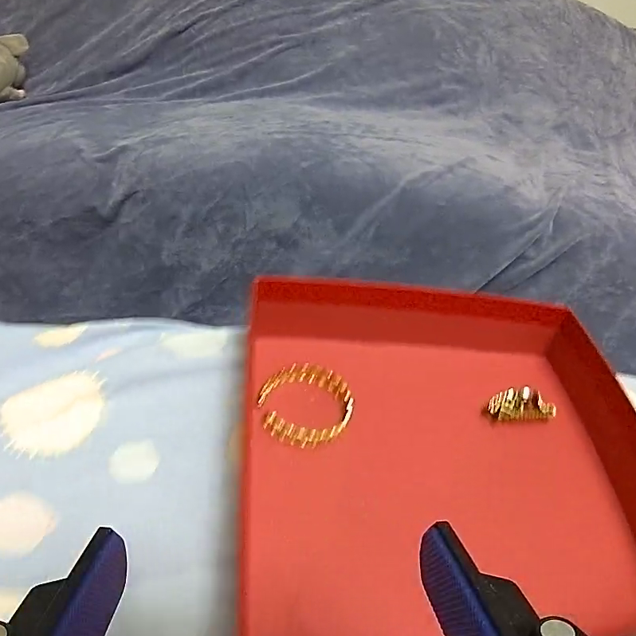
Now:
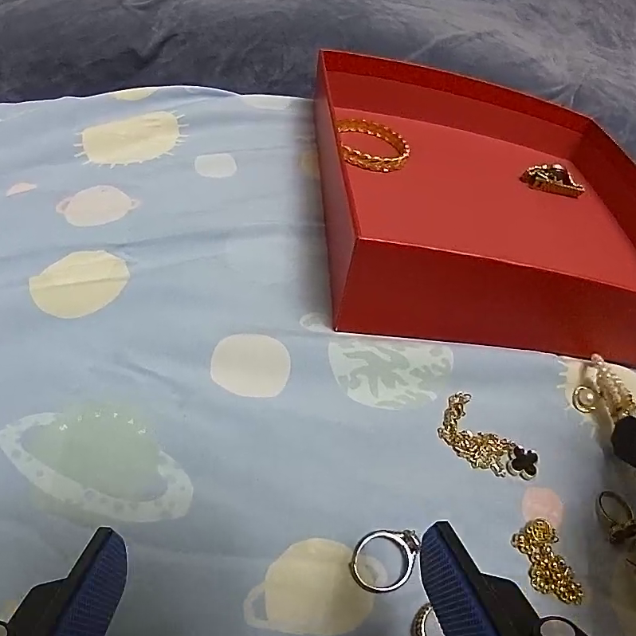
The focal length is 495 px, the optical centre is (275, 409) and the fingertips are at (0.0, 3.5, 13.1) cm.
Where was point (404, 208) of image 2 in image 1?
[338, 505]
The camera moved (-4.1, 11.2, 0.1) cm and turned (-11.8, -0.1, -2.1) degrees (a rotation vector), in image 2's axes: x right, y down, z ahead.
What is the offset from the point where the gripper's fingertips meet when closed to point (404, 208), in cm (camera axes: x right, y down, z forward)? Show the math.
Match in image 1: (338, 505)
Lens distortion: too large to triangulate
Depth by eye ≈ 25.7 cm
Right of the camera ≈ 7.3 cm
Down from the camera ≈ -11.4 cm
Offset = (right, down, depth) - fingertips = (7.3, -11.4, 25.7) - (0.0, 3.5, 13.1) = (7.3, -14.9, 12.6) cm
Between the fingers? no
